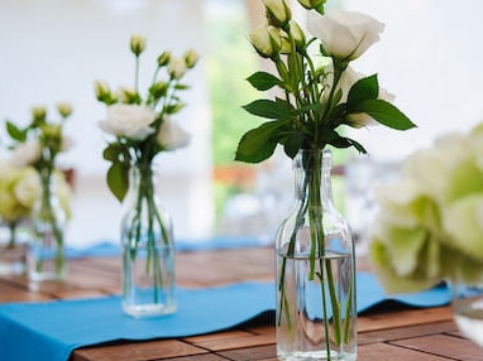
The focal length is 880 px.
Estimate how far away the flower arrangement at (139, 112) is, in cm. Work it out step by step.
Edge pixels: (139, 34), (122, 201)
Physical size ≈ 28.1 cm
Size in pixels = √((139 − 122)² + (201 − 34)²) = 168 px
Distance from the camera = focal length × physical size ÷ size in pixels = 880 × 28.1 ÷ 168 = 147.2 cm
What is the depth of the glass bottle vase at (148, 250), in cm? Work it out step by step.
Edge pixels: (147, 165), (149, 317)
Physical size ≈ 24.6 cm
Size in pixels = √((149 − 147)² + (317 − 165)²) = 152 px
Distance from the camera = focal length × physical size ÷ size in pixels = 880 × 24.6 ÷ 152 = 142.4 cm
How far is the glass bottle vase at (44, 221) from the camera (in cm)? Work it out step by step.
Edge pixels: (56, 171), (49, 280)
Physical size ≈ 25.1 cm
Size in pixels = √((56 − 49)² + (280 − 171)²) = 109 px
Distance from the camera = focal length × physical size ÷ size in pixels = 880 × 25.1 ÷ 109 = 202.6 cm
